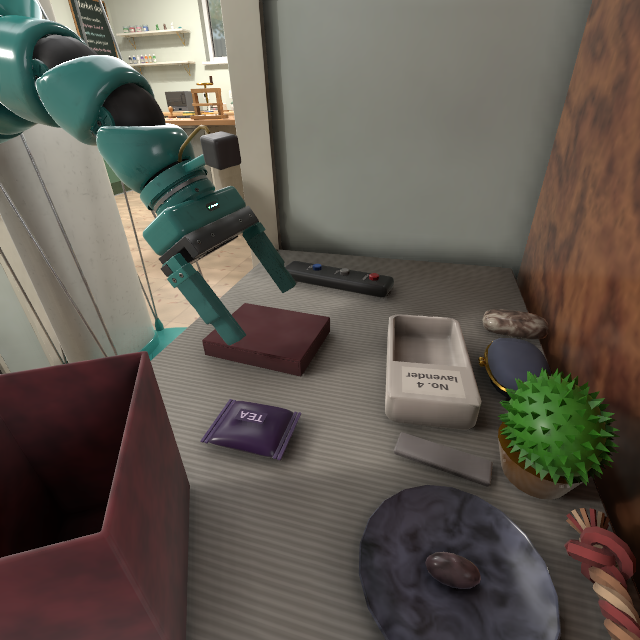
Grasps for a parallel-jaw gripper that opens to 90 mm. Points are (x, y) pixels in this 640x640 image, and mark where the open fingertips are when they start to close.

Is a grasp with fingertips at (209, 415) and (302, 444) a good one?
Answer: Yes

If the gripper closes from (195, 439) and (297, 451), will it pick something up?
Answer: Yes

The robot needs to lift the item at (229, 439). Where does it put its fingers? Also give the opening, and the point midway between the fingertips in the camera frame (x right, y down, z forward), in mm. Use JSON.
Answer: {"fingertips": [[211, 415], [300, 447]], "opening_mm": 86, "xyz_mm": [-55, 91, 307]}

